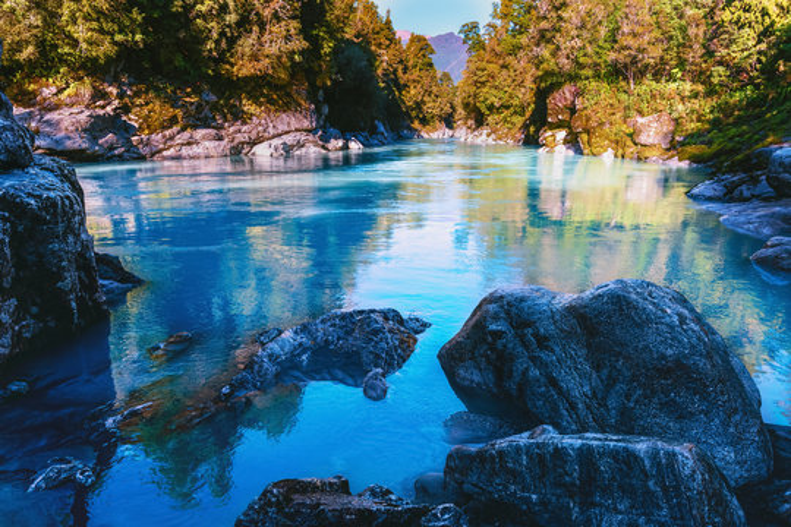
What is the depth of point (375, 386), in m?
4.992
